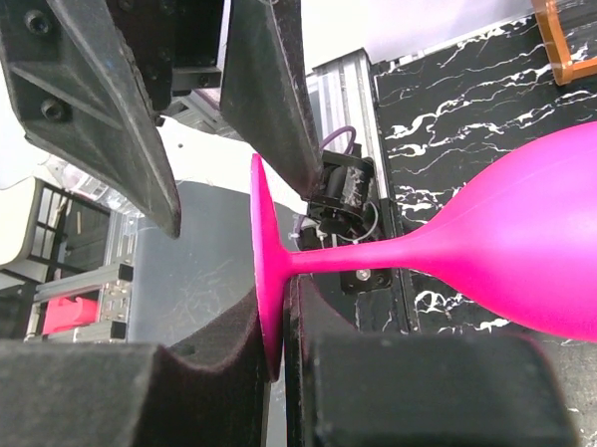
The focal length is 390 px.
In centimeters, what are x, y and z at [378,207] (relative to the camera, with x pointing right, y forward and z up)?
(11.0, 54.1, 2.2)

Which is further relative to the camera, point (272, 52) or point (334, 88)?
point (334, 88)

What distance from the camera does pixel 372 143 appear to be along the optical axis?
0.596 meters

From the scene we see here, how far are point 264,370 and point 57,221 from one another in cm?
246.5

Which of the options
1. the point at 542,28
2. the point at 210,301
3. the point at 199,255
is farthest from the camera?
the point at 199,255

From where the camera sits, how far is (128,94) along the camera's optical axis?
11.2cm

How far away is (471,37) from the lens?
1.901ft

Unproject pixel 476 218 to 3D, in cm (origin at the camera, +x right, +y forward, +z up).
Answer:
(5.6, 12.3, 0.2)

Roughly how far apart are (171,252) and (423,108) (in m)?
0.492

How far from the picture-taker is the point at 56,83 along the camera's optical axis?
13.2cm

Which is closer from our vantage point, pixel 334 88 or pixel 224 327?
pixel 224 327

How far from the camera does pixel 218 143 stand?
44.9 cm

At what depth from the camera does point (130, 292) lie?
734 millimetres

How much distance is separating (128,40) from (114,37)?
0.042m

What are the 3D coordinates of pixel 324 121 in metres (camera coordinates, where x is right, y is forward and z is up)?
(0.043, 0.656, 0.169)

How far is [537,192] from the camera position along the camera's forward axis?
11.4 cm

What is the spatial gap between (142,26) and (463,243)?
0.141m

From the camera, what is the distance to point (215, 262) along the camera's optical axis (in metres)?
0.663

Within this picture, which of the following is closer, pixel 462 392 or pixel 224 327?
pixel 462 392

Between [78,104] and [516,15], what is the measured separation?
0.631 m

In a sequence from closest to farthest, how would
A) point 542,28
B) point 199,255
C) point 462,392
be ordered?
point 462,392 → point 542,28 → point 199,255

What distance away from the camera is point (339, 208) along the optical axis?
17.01 inches

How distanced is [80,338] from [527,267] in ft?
2.599
